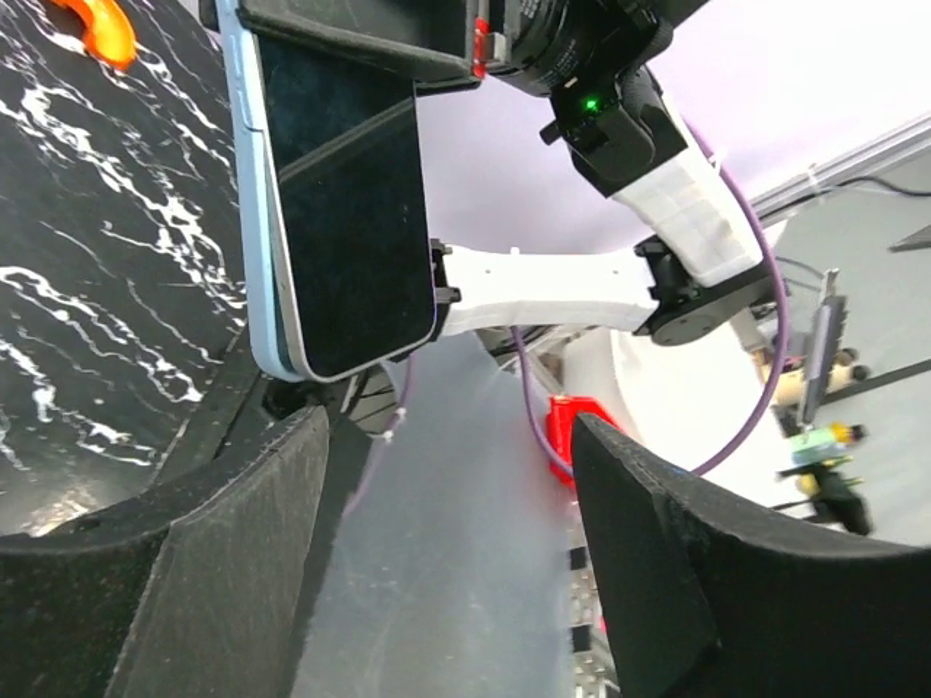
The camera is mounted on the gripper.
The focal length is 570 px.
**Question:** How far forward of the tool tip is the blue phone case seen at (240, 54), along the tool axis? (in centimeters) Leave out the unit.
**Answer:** 8.1

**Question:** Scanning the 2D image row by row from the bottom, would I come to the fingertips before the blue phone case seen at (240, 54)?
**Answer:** yes

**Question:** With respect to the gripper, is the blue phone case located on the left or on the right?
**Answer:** left

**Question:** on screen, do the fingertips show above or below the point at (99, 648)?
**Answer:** above

